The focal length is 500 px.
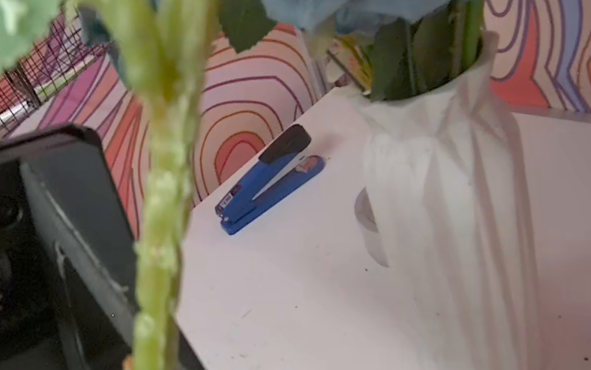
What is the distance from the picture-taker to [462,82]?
276mm

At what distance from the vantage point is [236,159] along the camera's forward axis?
832mm

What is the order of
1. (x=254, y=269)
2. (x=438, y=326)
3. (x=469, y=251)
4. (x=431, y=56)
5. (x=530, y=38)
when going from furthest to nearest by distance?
(x=530, y=38), (x=254, y=269), (x=438, y=326), (x=469, y=251), (x=431, y=56)

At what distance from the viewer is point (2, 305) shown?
121 millimetres

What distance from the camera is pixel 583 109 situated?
2.132 feet

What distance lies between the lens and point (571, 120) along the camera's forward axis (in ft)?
2.03

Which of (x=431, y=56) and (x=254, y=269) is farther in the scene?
(x=254, y=269)

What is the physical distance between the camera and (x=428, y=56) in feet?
0.88

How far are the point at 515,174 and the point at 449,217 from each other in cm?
3.7

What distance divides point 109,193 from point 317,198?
0.54 m

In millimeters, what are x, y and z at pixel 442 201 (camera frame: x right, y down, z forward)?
(76, 11, 311)

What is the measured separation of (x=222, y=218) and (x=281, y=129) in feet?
0.82

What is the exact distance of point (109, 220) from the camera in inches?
4.71

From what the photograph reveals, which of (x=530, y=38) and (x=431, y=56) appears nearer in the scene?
(x=431, y=56)

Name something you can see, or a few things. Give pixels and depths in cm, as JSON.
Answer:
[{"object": "white vase", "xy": [453, 256], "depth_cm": 33.1}]

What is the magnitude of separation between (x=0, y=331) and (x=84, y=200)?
1.72 inches

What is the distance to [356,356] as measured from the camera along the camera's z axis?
1.526 ft

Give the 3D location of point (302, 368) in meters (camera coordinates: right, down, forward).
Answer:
(0.005, 0.160, 0.470)
